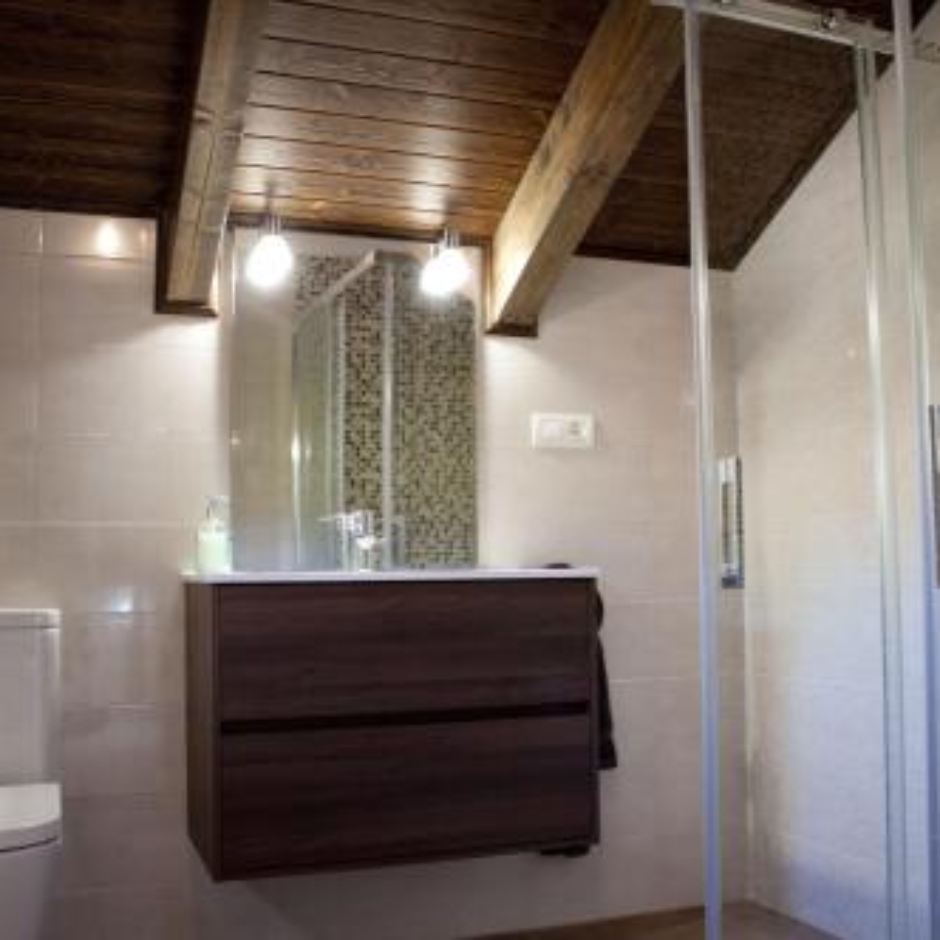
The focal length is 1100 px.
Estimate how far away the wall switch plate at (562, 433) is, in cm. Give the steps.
Endpoints: (530, 430), (595, 431)
Physical size ≈ 18.9 cm
Size in the image = √((595 - 530)² + (431 - 430)²) = 65 px
Distance = focal length × physical size / size in the image = 1100 × 18.9 / 65 = 319.8 cm
